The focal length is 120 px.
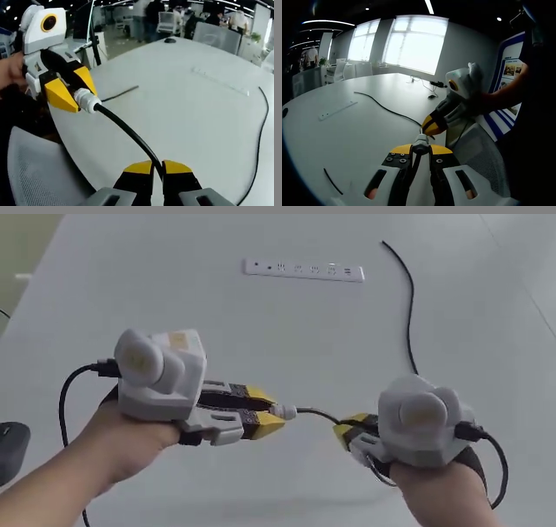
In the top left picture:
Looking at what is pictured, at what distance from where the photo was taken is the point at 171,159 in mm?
235

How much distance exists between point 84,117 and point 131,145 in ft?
0.621

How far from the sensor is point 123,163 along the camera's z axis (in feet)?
0.800

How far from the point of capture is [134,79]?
48.2 cm

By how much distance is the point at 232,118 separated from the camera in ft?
0.914

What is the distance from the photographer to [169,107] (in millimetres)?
350

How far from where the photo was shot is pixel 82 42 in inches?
21.38

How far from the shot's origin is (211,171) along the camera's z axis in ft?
0.629

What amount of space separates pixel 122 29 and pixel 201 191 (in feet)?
15.994

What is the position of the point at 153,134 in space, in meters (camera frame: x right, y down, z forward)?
(0.040, 0.080, 0.290)

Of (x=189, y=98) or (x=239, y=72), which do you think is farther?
(x=239, y=72)

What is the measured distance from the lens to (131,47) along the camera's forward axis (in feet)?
9.878

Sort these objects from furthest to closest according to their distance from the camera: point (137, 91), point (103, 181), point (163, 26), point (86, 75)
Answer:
point (163, 26)
point (137, 91)
point (103, 181)
point (86, 75)

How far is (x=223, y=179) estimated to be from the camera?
6.61 inches

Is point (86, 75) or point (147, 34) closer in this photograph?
point (86, 75)

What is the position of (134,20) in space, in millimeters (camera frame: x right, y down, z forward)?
(-169, -2655, 3131)

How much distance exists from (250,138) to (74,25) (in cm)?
108.1

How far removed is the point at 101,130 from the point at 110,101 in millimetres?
119

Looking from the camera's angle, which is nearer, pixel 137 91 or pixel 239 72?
pixel 137 91

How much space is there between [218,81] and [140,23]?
3582 millimetres

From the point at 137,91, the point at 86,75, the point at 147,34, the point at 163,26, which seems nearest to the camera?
the point at 86,75

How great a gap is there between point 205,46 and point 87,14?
0.910 meters

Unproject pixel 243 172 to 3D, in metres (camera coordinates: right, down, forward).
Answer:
(0.251, 0.175, 0.157)
